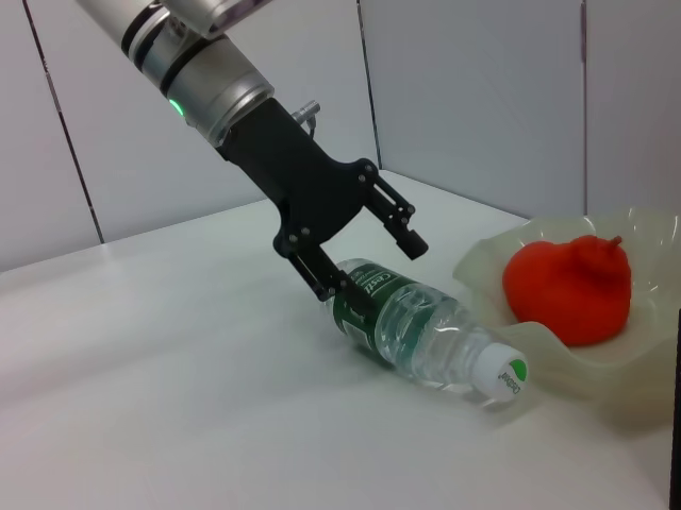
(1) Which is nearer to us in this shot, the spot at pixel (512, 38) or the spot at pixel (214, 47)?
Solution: The nearer to the camera, of the spot at pixel (512, 38) and the spot at pixel (214, 47), is the spot at pixel (214, 47).
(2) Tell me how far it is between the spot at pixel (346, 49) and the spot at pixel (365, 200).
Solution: distance from the spot at pixel (346, 49) to the spot at pixel (365, 200) is roughly 53.3 cm
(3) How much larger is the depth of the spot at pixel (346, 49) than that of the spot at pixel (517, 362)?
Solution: The range offset of the spot at pixel (346, 49) beyond the spot at pixel (517, 362) is 49.7 cm.
